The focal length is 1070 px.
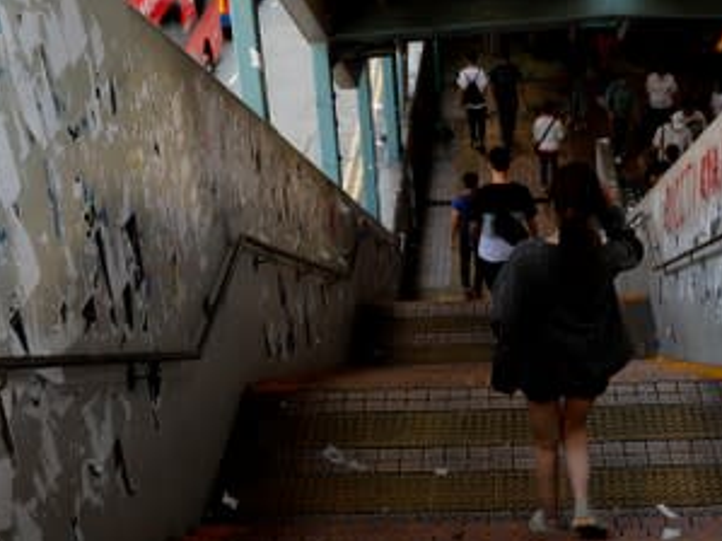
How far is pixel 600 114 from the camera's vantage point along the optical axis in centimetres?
2082

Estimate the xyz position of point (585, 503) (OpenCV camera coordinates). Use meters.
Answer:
(0.96, 1.00, 4.45)

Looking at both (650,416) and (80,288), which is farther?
(650,416)

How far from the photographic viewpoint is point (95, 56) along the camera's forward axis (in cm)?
421

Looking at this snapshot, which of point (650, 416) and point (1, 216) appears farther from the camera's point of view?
point (650, 416)

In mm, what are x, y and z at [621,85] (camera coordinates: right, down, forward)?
(4568, -3201, 18532)

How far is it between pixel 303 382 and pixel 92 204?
3.25 metres

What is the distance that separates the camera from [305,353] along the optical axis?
835 centimetres

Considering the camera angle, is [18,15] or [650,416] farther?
[650,416]

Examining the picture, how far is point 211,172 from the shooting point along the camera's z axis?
5825 millimetres

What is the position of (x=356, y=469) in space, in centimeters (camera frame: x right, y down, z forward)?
(-2, 108, 573)

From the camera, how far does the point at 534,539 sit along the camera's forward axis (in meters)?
4.55

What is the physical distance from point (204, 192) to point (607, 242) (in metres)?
2.28

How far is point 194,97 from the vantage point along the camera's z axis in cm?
554

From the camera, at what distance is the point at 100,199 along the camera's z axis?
4.18 m

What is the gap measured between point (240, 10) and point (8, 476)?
24.3 feet

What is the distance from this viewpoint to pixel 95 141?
13.7 feet

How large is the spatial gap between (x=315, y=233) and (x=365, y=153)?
8740mm

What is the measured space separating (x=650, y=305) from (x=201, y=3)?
53.3ft

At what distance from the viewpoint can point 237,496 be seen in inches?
221

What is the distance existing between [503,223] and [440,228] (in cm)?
984
